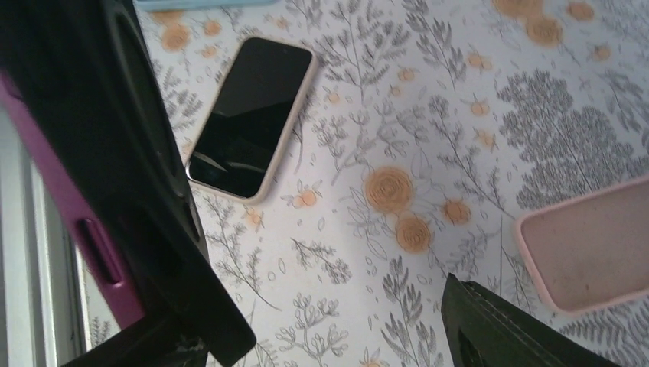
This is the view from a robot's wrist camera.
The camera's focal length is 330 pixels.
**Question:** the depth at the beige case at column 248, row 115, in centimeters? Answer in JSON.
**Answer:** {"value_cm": 28.2}

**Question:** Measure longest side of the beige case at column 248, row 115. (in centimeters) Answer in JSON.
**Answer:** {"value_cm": 14.8}

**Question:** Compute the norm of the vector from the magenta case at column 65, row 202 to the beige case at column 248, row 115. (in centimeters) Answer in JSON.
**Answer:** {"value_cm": 23.0}

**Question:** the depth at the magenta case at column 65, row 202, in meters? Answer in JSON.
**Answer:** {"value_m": 0.062}

